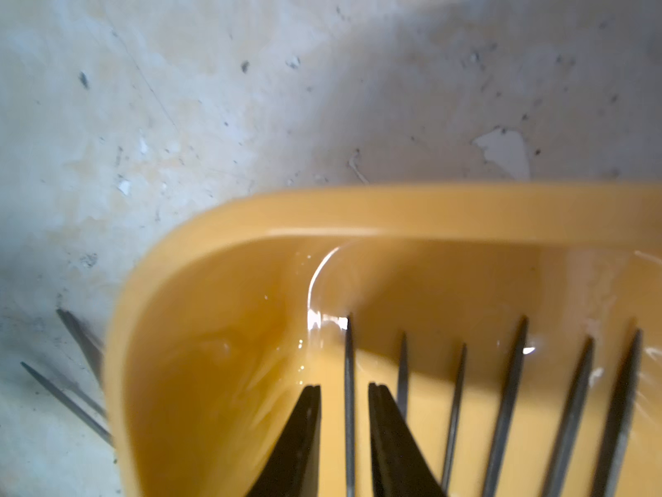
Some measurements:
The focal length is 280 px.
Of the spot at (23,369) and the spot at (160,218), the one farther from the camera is the spot at (23,369).
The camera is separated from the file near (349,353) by 11.3 centimetres.
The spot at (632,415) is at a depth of 8.8 centimetres.
